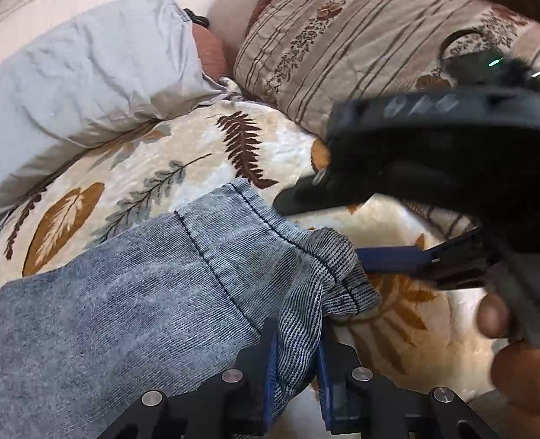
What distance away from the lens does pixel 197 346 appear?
12.6 centimetres

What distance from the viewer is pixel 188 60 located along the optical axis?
1.084 ft

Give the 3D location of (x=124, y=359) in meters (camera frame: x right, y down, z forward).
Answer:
(-0.083, 0.074, 0.116)

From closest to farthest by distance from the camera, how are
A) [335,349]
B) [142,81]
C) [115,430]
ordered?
[115,430], [335,349], [142,81]

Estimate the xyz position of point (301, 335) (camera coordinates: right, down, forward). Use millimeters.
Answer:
(11, 45, 95)

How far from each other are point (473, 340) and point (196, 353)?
0.20 m

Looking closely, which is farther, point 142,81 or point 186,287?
point 142,81

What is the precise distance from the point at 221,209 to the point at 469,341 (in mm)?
215

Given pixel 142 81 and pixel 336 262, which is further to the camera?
pixel 142 81

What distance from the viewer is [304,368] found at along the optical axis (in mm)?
89

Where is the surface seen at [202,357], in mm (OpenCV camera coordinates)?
(-37, 71, 123)

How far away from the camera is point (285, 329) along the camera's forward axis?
9.8 cm

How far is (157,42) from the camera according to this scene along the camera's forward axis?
1.057ft

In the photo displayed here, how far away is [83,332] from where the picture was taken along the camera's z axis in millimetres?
128

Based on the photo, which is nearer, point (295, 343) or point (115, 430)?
point (115, 430)

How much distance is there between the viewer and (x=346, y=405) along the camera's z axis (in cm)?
6.0

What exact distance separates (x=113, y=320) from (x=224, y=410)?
113 millimetres

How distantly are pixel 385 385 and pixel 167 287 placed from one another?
12.7cm

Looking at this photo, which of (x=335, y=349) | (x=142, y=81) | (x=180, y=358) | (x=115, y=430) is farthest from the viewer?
(x=142, y=81)

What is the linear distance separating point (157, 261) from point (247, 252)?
0.06 meters

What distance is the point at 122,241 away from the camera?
0.16 metres

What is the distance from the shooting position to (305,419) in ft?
0.41

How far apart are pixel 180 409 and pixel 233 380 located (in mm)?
19
